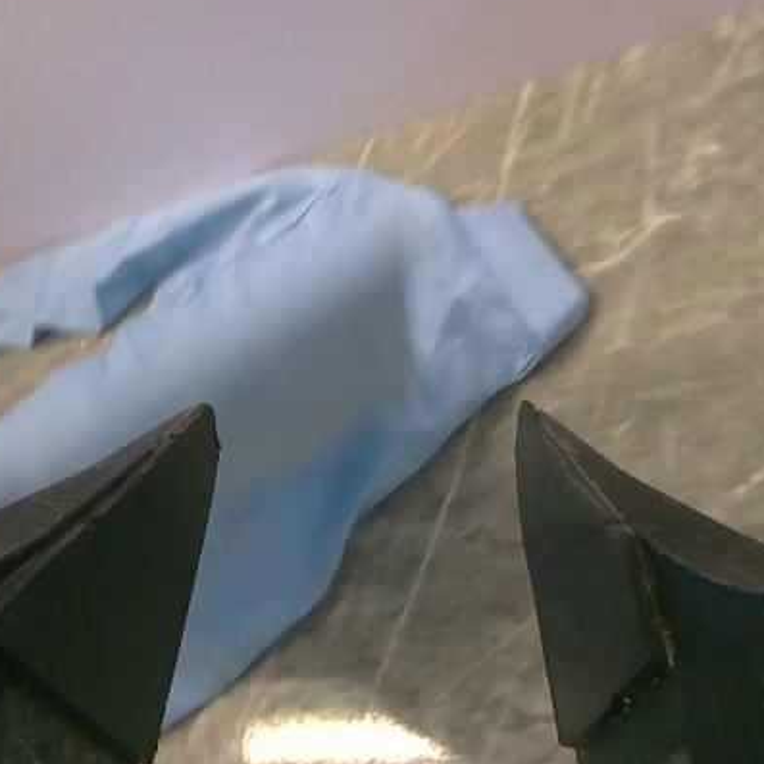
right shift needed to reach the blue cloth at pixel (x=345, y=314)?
No.
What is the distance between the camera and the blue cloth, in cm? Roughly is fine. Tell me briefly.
About 59 cm.
